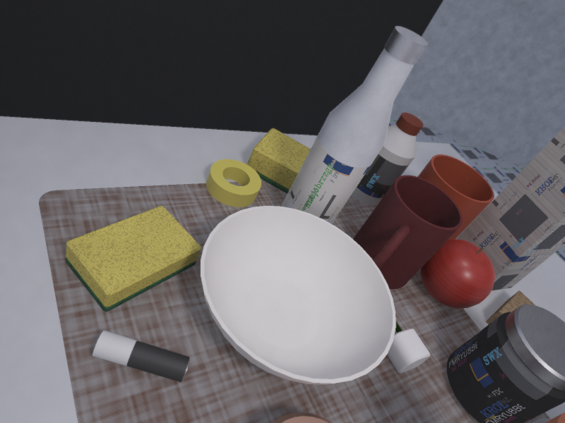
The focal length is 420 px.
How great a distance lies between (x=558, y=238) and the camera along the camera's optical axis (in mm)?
477

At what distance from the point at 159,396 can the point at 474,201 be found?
0.385 m

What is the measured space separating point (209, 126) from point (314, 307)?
0.528 metres

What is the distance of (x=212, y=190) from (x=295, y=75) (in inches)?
17.56

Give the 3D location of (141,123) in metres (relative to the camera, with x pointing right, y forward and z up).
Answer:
(-0.254, 0.762, 0.160)

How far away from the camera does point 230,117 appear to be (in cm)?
83.5

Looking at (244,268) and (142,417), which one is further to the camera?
(244,268)

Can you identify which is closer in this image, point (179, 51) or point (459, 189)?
point (459, 189)

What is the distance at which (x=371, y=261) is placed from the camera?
405 mm

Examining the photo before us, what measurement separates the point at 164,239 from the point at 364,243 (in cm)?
21.2

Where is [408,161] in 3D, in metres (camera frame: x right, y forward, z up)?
(0.157, 0.525, 0.063)

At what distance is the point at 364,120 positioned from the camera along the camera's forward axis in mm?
371

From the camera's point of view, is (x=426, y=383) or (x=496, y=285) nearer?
(x=426, y=383)

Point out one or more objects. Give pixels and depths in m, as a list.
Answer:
- battery [141, 356]: 0.298 m
- bottle [390, 160]: 0.521 m
- bowl [296, 295]: 0.406 m
- mug [409, 227]: 0.411 m

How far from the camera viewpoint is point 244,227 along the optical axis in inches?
15.61

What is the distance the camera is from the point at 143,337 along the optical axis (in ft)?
1.068

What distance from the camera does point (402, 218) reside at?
16.25 inches

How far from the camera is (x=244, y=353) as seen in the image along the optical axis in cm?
29.6
